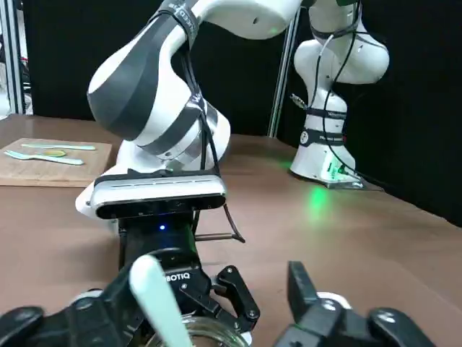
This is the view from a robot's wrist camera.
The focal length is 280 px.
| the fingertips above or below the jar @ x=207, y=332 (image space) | above |
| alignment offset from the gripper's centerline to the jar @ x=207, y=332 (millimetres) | left 10, down 66 |
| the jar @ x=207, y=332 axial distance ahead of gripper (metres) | 0.036 |
